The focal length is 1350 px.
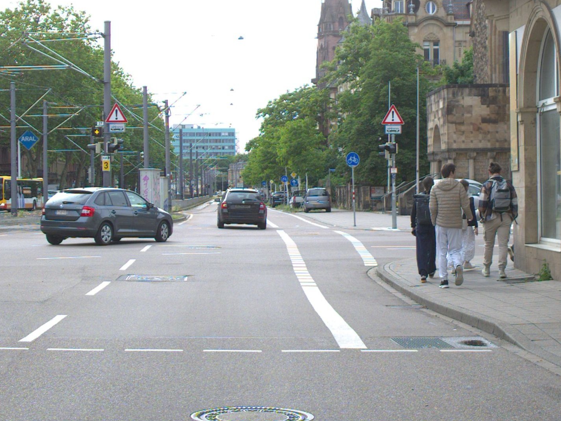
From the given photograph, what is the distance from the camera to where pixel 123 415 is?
870 cm

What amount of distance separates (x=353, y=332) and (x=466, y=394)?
179 inches

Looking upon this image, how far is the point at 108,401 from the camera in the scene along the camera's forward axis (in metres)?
9.27

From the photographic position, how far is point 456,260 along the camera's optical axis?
64.8 feet

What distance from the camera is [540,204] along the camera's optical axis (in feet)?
69.4

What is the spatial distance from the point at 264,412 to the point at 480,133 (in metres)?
64.4

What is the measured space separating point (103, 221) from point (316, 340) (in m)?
20.0

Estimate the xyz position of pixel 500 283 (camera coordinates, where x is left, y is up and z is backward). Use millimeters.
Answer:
(-3247, -1071, -20073)

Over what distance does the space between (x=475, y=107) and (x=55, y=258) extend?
156 feet

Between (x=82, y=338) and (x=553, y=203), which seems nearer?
(x=82, y=338)

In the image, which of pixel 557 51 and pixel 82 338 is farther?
pixel 557 51

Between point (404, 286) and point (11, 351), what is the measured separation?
10.4 metres

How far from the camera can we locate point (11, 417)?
28.4 ft

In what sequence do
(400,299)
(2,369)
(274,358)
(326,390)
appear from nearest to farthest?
(326,390), (2,369), (274,358), (400,299)

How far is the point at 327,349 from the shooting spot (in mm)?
12507

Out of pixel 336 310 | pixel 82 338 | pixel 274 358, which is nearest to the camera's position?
pixel 274 358

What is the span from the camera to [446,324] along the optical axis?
1522 centimetres

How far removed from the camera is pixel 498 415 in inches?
349

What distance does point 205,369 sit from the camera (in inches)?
435

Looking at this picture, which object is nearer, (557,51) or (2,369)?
(2,369)

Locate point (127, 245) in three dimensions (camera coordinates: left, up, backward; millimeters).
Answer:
(3665, -837, -32369)

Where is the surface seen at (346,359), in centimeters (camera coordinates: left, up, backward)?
(-58, -130, -1191)

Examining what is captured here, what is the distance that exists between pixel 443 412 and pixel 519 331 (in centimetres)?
463
